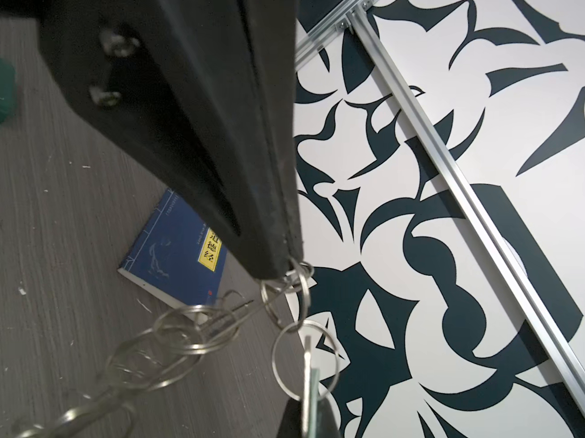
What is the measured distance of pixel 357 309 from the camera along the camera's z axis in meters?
0.614

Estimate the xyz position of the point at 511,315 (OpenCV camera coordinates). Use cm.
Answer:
(37.1, 15.4, 48.0)

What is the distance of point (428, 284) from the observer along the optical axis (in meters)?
0.554

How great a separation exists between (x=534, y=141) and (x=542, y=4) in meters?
0.229

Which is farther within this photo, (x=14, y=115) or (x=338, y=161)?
(x=338, y=161)

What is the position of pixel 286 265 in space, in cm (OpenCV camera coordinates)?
(-0.2, 1.3, 8.4)

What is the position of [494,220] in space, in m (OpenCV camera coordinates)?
(0.358, 0.004, 0.514)

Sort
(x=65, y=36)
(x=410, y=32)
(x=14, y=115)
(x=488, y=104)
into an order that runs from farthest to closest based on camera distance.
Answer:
1. (x=410, y=32)
2. (x=488, y=104)
3. (x=14, y=115)
4. (x=65, y=36)

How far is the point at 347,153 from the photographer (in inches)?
26.87

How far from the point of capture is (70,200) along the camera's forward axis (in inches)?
14.59

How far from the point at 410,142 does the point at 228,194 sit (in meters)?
0.609

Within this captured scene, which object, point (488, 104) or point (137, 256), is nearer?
point (137, 256)

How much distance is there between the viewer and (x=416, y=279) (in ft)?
1.858

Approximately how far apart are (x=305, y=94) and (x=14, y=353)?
0.691 m

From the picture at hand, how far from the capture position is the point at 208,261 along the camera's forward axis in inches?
19.04

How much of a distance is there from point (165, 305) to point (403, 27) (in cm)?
68.6

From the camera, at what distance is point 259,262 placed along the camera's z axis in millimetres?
86

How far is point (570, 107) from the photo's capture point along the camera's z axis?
1.589 feet

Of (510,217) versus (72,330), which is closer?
(72,330)

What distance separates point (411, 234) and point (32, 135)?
1.938 ft

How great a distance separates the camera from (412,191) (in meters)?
0.598

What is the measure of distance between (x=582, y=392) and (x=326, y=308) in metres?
0.429

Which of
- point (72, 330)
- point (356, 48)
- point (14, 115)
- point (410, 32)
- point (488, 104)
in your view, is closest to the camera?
point (72, 330)
